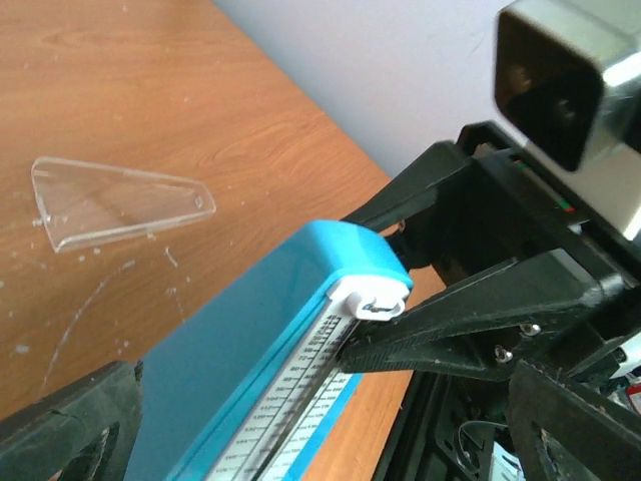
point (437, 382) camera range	0.414 m
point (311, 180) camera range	0.520 m
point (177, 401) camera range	0.127 m
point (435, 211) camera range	0.165 m
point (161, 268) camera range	0.318 m
